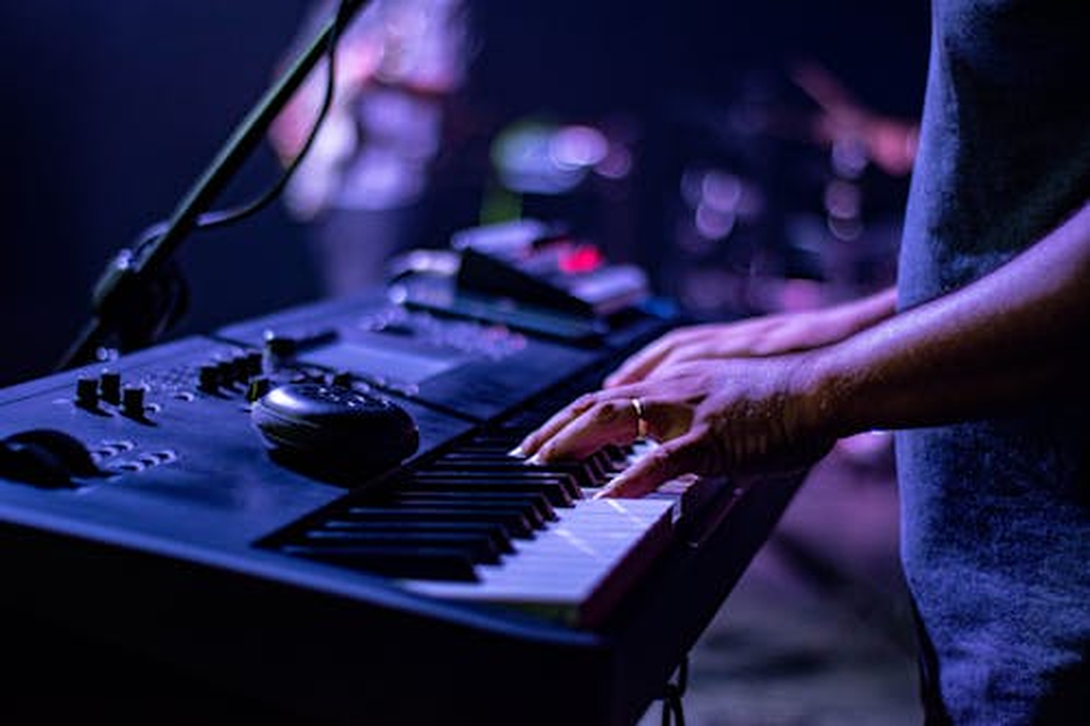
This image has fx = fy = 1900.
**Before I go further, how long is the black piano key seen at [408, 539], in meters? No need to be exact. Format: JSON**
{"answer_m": 0.09}

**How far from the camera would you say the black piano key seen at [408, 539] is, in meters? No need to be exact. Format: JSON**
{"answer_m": 0.88}

